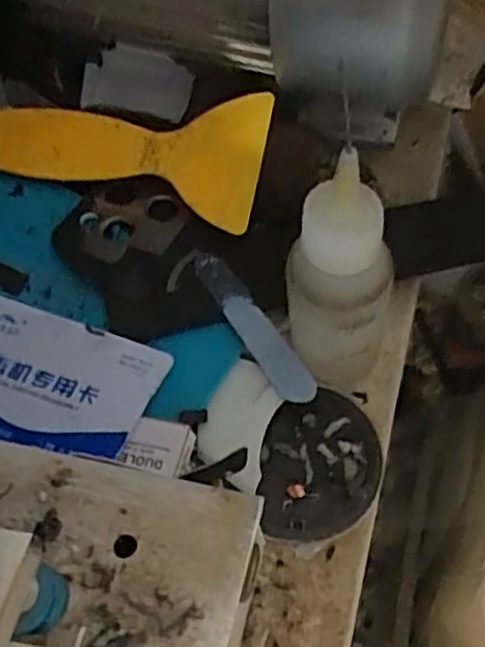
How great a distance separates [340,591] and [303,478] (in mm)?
42

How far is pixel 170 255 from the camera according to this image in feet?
0.944

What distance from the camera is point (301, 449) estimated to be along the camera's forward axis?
260 millimetres

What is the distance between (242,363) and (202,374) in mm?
16

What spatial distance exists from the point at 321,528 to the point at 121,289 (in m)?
0.120

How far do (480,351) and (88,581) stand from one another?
26.1cm

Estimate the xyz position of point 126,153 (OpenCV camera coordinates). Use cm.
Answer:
(-4.6, -6.8, 29.7)

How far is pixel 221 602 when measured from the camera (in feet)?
0.550

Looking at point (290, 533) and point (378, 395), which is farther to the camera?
point (378, 395)

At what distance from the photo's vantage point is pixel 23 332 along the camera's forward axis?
27.8 centimetres

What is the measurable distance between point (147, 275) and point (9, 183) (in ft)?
0.266

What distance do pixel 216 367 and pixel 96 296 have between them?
5.5cm

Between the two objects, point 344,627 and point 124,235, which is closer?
point 344,627

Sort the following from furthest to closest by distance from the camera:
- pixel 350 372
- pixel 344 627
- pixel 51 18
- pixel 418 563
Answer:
pixel 418 563
pixel 51 18
pixel 350 372
pixel 344 627

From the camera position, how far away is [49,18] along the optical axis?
291 mm

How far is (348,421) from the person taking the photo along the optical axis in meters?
0.261

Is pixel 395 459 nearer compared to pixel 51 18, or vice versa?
pixel 51 18

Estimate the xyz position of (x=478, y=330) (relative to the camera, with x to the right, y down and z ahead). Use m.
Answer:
(0.127, 0.004, 0.363)

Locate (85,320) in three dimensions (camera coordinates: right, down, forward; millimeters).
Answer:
(-59, 0, 277)

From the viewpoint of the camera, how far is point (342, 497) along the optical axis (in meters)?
0.247

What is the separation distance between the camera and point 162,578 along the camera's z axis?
17.2 cm

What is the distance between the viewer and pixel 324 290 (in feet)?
0.708

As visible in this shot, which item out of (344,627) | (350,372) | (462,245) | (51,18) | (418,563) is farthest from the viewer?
(418,563)
